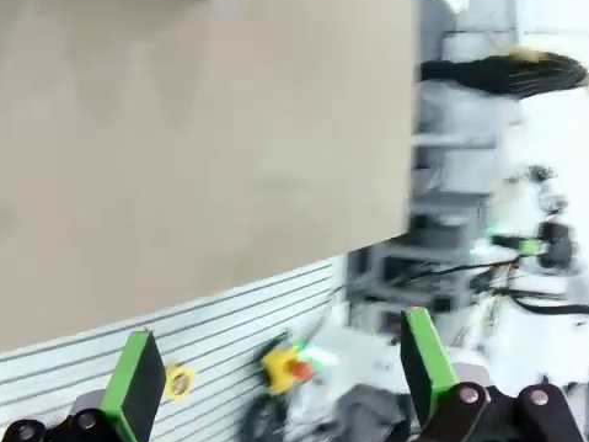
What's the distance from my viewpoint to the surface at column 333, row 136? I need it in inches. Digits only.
29.6
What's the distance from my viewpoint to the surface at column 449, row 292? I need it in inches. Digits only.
107.7
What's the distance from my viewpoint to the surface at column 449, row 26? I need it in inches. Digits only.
150.2
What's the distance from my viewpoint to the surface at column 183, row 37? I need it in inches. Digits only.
18.3
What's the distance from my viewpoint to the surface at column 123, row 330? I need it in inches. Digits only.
24.0
